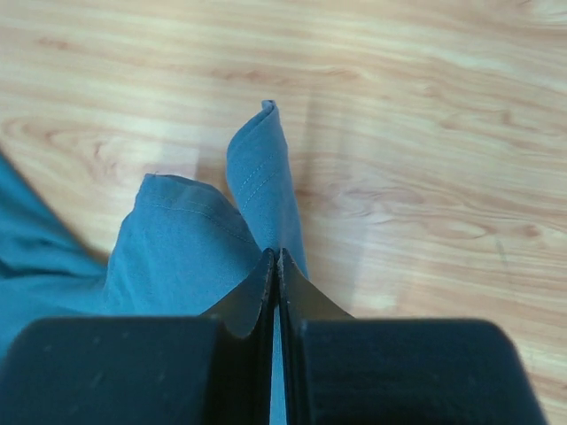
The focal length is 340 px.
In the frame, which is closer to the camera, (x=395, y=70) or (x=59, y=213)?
(x=395, y=70)

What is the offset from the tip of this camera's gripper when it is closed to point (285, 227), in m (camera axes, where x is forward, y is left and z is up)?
(0.014, -0.004, 0.012)

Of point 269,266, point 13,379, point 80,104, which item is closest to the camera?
point 13,379

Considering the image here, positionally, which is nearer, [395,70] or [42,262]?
[395,70]

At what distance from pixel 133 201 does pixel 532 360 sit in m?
0.332

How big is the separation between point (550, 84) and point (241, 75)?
208 millimetres

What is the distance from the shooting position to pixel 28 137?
26.6 cm

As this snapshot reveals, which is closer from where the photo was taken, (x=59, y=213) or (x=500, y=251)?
(x=500, y=251)

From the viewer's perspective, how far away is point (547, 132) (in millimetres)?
230

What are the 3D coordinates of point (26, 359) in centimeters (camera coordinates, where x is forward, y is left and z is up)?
(3.2, 2.4, -1.4)

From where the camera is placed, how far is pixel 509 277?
0.820 ft

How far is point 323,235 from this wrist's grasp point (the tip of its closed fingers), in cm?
11.4

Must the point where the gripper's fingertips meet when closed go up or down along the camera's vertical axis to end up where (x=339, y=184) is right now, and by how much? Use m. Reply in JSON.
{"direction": "up", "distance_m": 0.039}

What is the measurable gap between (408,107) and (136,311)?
23.7cm

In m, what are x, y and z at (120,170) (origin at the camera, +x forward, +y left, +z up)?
(0.264, 0.123, 0.031)

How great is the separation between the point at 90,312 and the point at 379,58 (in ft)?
0.941

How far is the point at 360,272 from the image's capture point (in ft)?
0.854

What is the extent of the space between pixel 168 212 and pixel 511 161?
0.772ft

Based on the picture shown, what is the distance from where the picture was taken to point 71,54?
251 millimetres

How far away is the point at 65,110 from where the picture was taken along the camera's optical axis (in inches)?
10.20

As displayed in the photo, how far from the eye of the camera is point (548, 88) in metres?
0.225

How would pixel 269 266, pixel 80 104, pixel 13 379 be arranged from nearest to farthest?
pixel 13 379 → pixel 269 266 → pixel 80 104

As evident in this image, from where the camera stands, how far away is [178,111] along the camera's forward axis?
251mm

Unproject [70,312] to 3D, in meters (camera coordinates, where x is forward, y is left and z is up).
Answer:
(0.274, 0.169, -0.082)

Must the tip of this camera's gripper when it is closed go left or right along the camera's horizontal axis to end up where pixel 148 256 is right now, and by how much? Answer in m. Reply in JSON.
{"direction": "left", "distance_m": 0.086}

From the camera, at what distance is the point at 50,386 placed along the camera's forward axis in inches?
1.18

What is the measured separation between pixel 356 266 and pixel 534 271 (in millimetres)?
129
